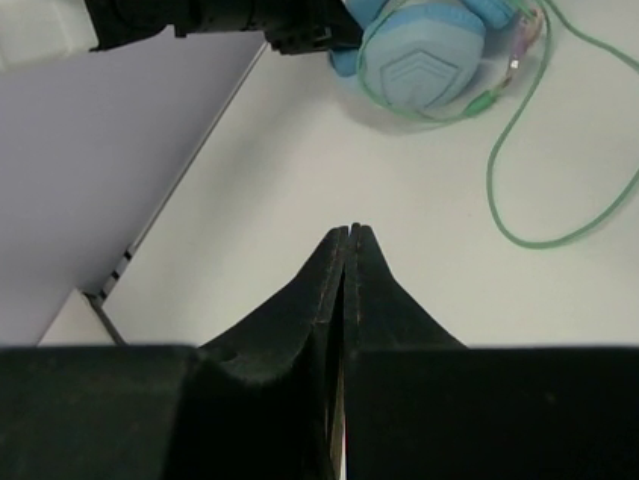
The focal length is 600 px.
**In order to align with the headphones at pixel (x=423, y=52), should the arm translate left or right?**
Right.

